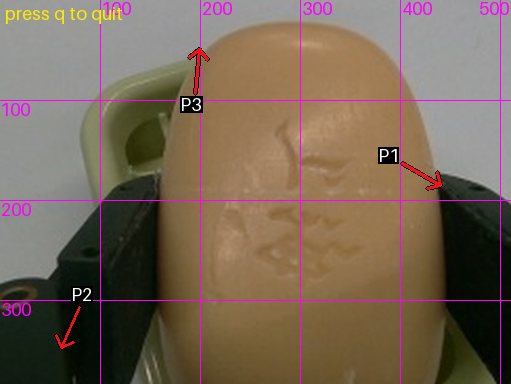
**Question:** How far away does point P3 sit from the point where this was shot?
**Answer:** 7.3 inches

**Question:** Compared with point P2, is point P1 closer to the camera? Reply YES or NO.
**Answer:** NO

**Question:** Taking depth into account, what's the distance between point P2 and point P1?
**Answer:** 2.9 inches

